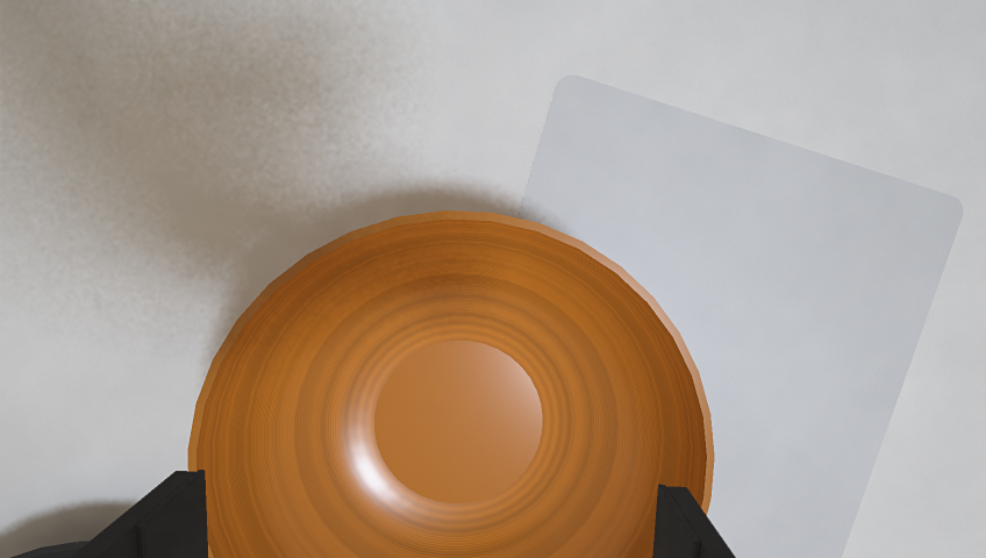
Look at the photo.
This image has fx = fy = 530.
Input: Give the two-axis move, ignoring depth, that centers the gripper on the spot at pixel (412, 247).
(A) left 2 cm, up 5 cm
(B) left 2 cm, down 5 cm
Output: A
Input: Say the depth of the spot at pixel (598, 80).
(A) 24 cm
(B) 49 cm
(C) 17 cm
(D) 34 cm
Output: A
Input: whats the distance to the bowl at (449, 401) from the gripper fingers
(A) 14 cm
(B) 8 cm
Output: A
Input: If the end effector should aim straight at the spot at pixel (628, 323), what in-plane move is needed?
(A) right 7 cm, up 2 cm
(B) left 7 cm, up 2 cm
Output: A
